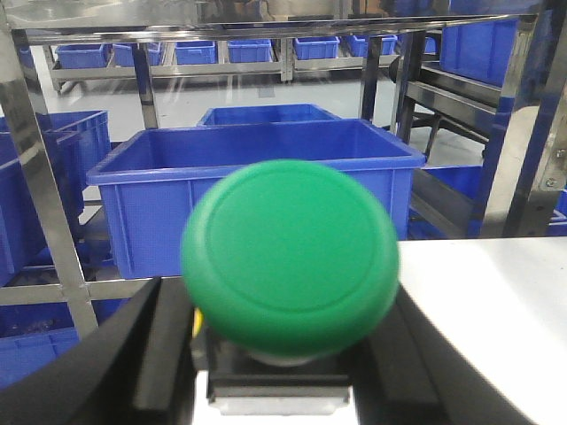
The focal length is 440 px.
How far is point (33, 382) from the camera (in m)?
0.068
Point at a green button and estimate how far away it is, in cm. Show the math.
Pixel: (291, 257)
Endpoints: (181, 259), (399, 259)
Apparent size = 399 - 181 = 218 px
Physical size ≈ 4.0 cm
Depth = focal length · physical size / apparent size = 440 · 4.0 / 218 = 8.1 cm
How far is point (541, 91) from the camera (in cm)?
58.3
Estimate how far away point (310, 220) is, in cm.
8.2
